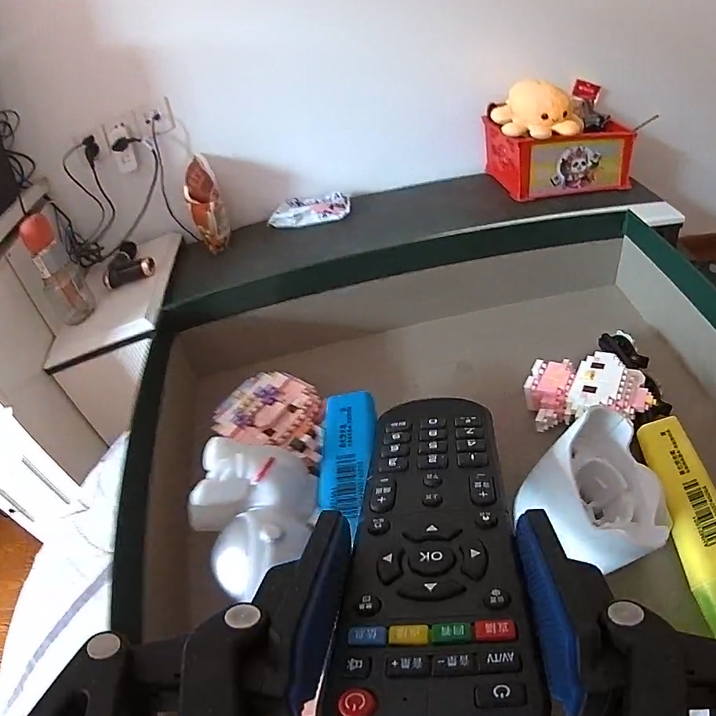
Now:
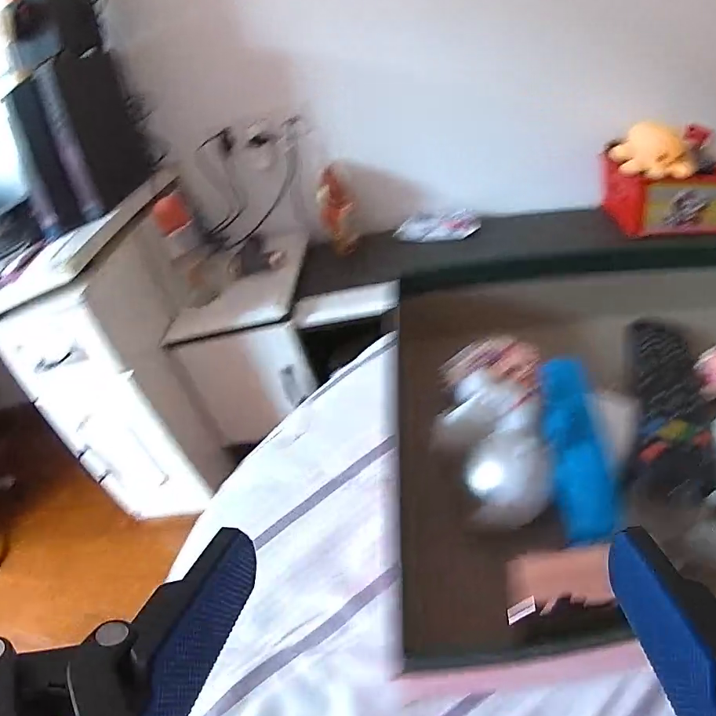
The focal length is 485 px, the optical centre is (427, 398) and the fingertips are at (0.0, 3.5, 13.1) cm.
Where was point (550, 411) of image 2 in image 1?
[319, 469]
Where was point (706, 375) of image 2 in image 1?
[541, 394]
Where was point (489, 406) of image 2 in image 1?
[234, 479]
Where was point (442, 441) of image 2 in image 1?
[196, 520]
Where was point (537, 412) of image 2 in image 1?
[297, 478]
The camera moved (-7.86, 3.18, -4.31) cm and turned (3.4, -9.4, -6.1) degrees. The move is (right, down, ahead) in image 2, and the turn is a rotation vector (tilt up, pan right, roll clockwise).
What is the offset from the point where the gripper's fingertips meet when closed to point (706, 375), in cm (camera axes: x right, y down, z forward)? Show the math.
In image 1: (541, 394)
Lens distortion: too large to triangulate
Depth ~ 25.6 cm
Right of the camera ~ 16.8 cm
Down from the camera ~ -1.4 cm
Offset = (right, down, depth) - fingertips = (16.8, -1.4, 25.6) - (0.0, 3.5, 13.1) = (16.8, -4.9, 12.5) cm
If I closed now, would that point be between the fingertips? no
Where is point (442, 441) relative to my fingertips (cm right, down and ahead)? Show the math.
In image 1: (196, 520)
Lens distortion: too large to triangulate
Depth ~ 23.0 cm
Right of the camera = (x - centre x) * depth / focal length = (442 - 427) * 23.0 / 485 = 0.7 cm
Down from the camera = (y - centre y) * depth / focal length = (441 - 398) * 23.0 / 485 = 2.0 cm
Offset = (right, down, depth) - fingertips = (0.7, 2.0, 23.0) - (0.0, 3.5, 13.1) = (0.7, -1.5, 9.9) cm
If I closed now, would that point be between the fingertips? no
